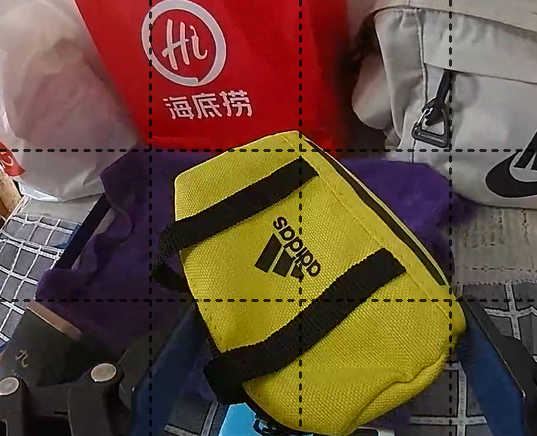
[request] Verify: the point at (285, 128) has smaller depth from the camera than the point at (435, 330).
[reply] no
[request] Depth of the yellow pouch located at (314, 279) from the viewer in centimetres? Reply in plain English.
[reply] The yellow pouch located at (314, 279) sits about 10.7 centimetres away.
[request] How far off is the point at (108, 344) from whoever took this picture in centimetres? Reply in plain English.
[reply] The depth is 25.8 centimetres.
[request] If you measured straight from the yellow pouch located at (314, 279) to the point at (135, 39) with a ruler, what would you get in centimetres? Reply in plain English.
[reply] My estimate is 29.5 centimetres.
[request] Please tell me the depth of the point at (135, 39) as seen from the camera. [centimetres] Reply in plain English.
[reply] Its depth is about 29.4 centimetres.
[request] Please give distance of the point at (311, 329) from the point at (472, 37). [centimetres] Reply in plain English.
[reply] My estimate is 23.3 centimetres.
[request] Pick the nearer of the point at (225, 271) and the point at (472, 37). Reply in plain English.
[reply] The nearer one is the point at (225, 271).
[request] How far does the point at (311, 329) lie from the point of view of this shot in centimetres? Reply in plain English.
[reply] The depth is 9.8 centimetres.
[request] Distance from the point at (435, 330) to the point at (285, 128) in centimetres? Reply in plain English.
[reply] 26.1 centimetres
